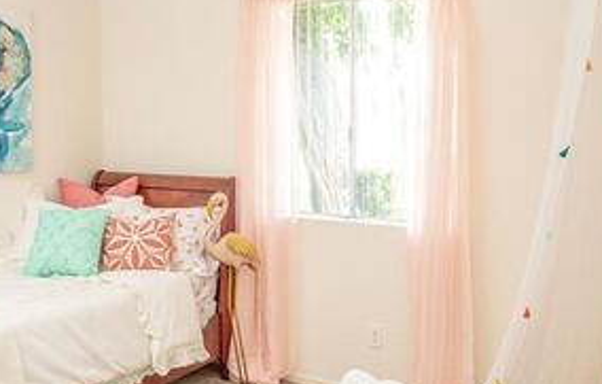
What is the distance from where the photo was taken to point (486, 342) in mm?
3574

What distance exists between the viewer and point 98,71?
4.63 metres

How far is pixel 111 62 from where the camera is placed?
4.63 metres

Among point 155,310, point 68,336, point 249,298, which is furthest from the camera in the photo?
point 249,298

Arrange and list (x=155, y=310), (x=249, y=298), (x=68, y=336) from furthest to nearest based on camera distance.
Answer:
1. (x=249, y=298)
2. (x=155, y=310)
3. (x=68, y=336)

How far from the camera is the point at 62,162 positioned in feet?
14.2

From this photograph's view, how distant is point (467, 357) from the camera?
11.5 feet

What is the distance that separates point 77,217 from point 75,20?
1.38m

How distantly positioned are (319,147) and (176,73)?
1013 mm

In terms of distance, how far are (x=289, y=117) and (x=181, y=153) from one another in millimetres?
778

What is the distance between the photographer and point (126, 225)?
3.79 m

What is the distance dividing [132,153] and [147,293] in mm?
1360

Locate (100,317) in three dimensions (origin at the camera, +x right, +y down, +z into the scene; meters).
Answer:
(-0.86, 0.53, 3.10)

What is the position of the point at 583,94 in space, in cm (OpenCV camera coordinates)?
(98, -33, 285)

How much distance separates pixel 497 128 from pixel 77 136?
2386 mm

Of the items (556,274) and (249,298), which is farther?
(249,298)

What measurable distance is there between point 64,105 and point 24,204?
0.68 m

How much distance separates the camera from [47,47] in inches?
167

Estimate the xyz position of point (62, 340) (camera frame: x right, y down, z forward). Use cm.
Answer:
(-96, 59, 288)

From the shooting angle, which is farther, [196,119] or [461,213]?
[196,119]

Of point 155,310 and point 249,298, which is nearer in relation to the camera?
point 155,310

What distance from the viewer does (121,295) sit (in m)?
3.28

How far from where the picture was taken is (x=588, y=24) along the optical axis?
2.73 metres
